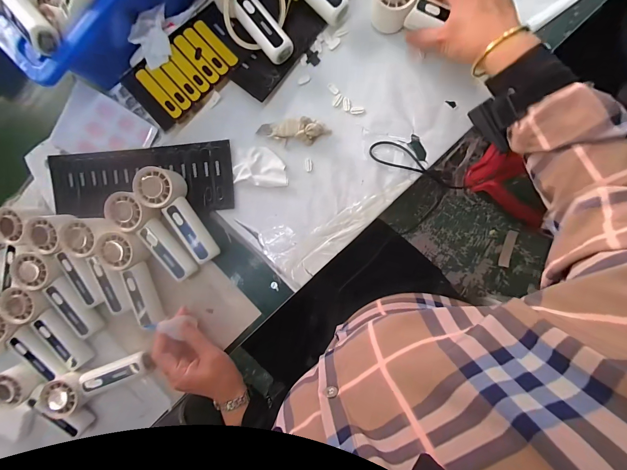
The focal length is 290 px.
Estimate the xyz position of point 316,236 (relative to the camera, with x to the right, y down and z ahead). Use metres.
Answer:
(0.005, 0.002, 0.436)

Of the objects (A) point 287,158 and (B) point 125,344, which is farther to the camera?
(B) point 125,344

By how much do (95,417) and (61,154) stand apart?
1.473 ft

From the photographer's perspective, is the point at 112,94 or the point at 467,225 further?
the point at 467,225

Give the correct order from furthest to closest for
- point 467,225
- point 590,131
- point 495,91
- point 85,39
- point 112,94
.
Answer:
point 467,225, point 112,94, point 85,39, point 495,91, point 590,131

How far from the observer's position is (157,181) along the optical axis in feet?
1.357

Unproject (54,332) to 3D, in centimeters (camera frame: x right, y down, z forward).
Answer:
(-41.3, 15.6, 45.9)

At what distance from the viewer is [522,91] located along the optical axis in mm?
309

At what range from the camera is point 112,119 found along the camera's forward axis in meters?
0.471

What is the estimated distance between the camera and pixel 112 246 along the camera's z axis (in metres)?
0.421

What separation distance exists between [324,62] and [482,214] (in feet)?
3.059

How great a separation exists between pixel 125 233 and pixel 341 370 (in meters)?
0.355

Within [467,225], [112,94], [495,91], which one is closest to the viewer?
[495,91]

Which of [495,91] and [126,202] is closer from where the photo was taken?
[495,91]

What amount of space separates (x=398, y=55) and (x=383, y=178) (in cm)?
17.9

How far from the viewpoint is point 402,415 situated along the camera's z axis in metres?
0.214

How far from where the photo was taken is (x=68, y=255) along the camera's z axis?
1.454 feet

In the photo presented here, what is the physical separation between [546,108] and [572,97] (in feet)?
0.066

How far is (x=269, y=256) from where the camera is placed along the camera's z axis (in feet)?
1.468

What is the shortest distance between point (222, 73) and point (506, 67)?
0.378 meters

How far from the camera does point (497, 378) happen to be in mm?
184

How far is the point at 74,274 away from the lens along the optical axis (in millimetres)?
452

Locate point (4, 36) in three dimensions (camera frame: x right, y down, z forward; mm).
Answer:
(-424, -273, 394)
